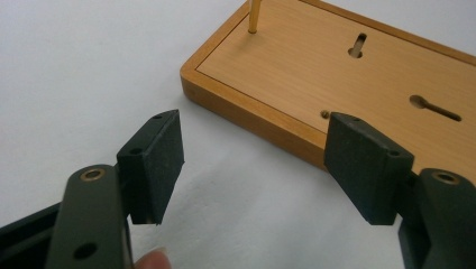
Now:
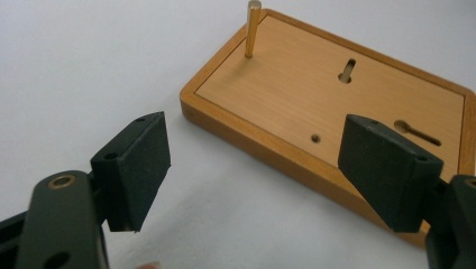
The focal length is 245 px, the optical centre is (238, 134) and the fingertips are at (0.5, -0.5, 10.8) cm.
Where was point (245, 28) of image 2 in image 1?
[248, 3]
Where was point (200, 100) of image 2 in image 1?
[202, 76]
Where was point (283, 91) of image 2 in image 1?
[290, 66]
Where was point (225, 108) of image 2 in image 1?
[228, 84]
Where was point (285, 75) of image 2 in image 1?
[292, 51]
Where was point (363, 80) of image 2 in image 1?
[375, 54]
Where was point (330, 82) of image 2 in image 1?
[340, 57]
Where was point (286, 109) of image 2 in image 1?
[294, 84]
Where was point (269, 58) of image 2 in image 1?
[275, 34]
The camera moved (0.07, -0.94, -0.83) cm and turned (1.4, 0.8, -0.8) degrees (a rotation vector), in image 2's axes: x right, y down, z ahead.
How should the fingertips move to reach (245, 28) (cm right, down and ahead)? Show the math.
In image 1: (248, 3)
Lens distortion: small
With the camera's turn undone = (248, 3) rotated by (-1.4, -0.8, 0.8) degrees = (246, 11)
Parallax in y = 11 - 28 = -17 px
Pixels from centre = 11 - 134 = -123 px
Depth = (focal length * move down - pixels from centre * move ahead) / parallax = (245 * (-0.94) - (-123) * (-0.83)) / (-17) = (-230.3 - 102.09) / (-17) = -332.39 / (-17) = 19.6 cm
Right of the camera ≈ 0.6 cm
Down from the camera ≈ -8.6 cm
From the fingertips = (right, down, depth) - fingertips = (0.6, -8.6, 19.6) - (0.5, -0.5, 10.8) = (0.1, -8.1, 8.8) cm
If I closed now, would that point be between the fingertips? no
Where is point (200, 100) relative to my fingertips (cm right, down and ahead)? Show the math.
In image 1: (202, 76)
Lens distortion: small
With the camera's turn undone = (202, 76) rotated by (-1.4, -0.8, 0.8) degrees = (199, 82)
Parallax in y = 82 - 100 = -18 px
Pixels from centre = 82 - 134 = -52 px
Depth = (focal length * move down - pixels from centre * move ahead) / parallax = (245 * (-0.94) - (-52) * (-0.83)) / (-18) = (-230.3 - 43.16) / (-18) = -273.46 / (-18) = 15.2 cm
Right of the camera = (x - centre x) * depth / focal length = (200 - 238) * 15.2 / 245 = -2.4 cm
Down from the camera = (y - centre y) * depth / focal length = (100 - 134) * 15.2 / 245 = -2.1 cm
From the fingertips = (right, down, depth) - fingertips = (-2.4, -2.1, 15.2) - (0.5, -0.5, 10.8) = (-2.9, -1.6, 4.4) cm
If I closed now, would that point be between the fingertips? no
